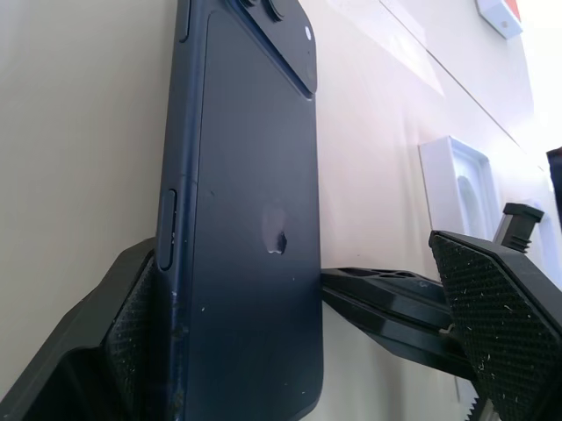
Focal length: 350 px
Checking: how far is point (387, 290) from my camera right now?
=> 13.4 cm
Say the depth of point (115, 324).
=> 6.1 cm
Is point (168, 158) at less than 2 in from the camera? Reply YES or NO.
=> NO
